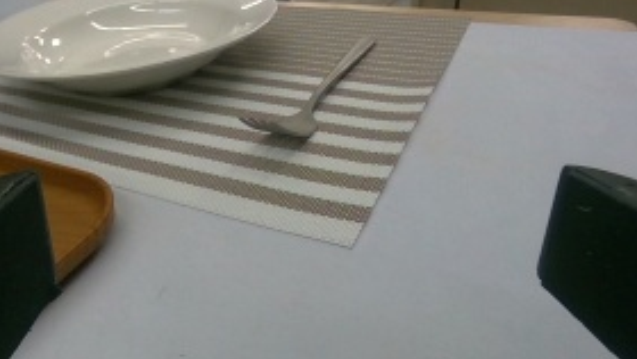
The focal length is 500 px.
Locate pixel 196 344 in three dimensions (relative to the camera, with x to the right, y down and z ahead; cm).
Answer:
(-4.0, 5.4, 15.7)

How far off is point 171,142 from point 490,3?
4.482 ft

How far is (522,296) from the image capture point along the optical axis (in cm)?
17.4

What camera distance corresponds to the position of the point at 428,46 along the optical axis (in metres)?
0.376

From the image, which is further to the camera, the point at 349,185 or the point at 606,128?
the point at 606,128

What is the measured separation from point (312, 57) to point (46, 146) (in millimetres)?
193

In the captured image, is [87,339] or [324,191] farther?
[324,191]

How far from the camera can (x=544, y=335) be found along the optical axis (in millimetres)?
160

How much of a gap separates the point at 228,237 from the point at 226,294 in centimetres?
3.2

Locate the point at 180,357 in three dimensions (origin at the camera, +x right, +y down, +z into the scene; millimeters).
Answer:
(-44, 57, 153)

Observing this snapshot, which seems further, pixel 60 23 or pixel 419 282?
pixel 60 23

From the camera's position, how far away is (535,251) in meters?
0.192

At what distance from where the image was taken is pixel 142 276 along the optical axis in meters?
0.184

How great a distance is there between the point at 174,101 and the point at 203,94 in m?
0.020

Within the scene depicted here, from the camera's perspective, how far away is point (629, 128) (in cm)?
26.7

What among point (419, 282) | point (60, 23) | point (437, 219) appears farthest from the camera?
point (60, 23)

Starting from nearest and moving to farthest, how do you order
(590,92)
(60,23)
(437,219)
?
(437,219)
(590,92)
(60,23)

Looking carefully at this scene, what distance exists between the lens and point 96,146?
0.266 meters

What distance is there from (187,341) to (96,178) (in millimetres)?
95

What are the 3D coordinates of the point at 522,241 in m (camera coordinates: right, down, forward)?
(0.076, 0.024, 0.197)

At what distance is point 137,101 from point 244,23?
0.316 feet

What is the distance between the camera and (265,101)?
1.011 feet

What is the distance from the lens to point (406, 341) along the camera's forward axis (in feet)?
0.519
